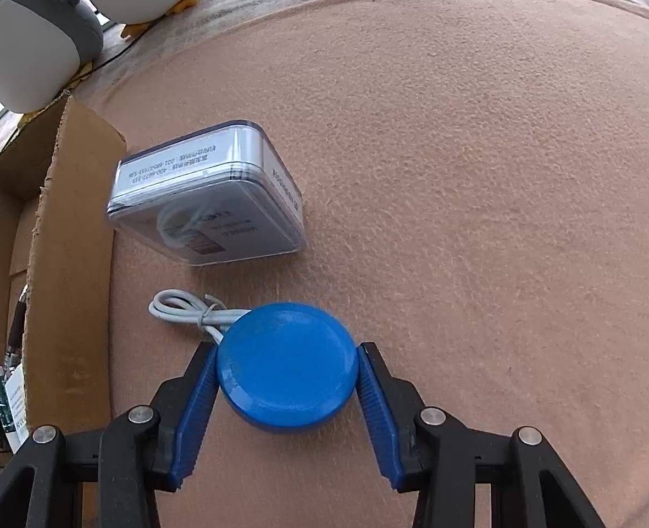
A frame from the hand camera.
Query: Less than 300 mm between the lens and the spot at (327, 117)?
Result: Yes
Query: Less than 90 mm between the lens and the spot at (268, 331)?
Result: No
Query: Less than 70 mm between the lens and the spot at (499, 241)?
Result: No
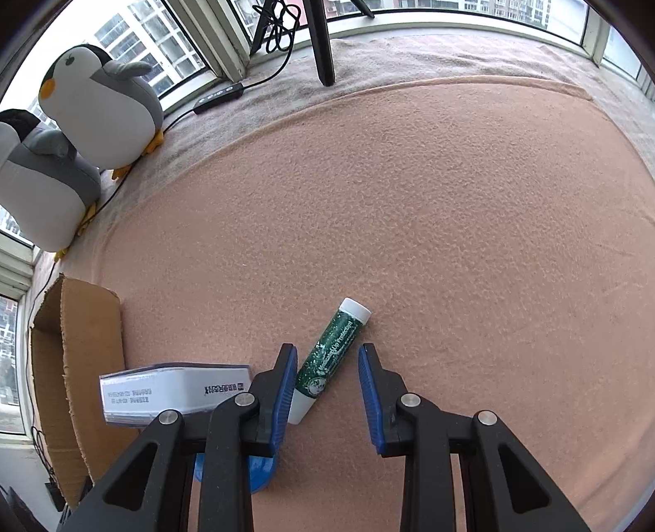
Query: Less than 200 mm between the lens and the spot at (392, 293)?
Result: Yes
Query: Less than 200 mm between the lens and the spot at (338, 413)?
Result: Yes
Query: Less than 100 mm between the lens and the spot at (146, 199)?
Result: No
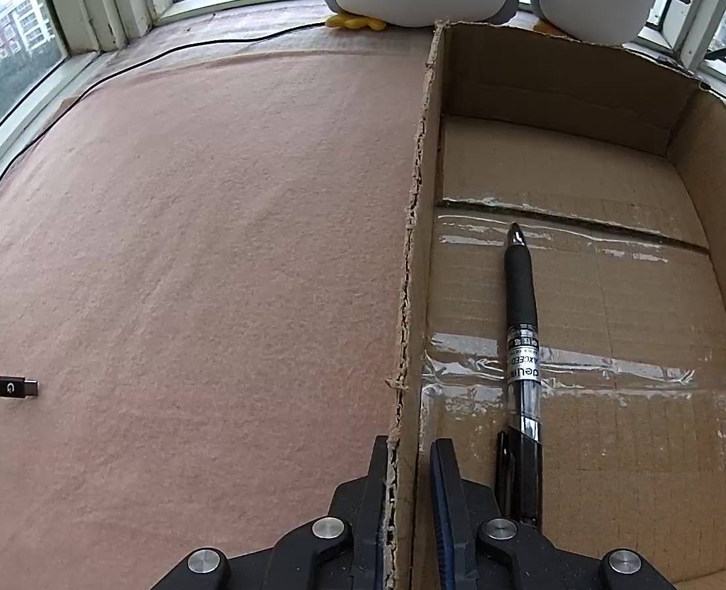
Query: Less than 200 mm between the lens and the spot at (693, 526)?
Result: Yes
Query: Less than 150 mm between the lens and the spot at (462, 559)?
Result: Yes
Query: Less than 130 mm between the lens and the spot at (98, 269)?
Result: No
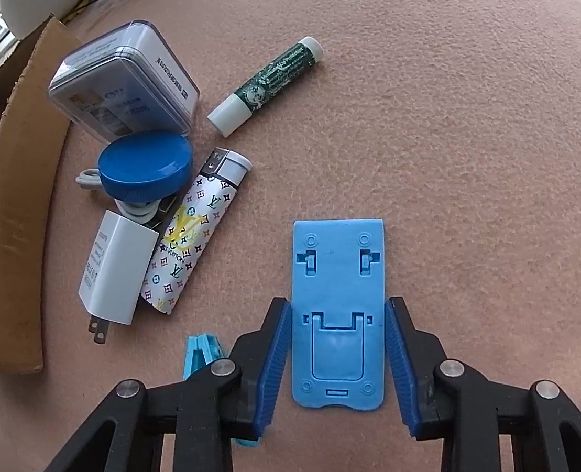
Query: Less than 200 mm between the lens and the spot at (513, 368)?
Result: Yes
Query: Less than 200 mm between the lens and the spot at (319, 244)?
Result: Yes
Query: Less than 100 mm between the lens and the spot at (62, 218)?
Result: No
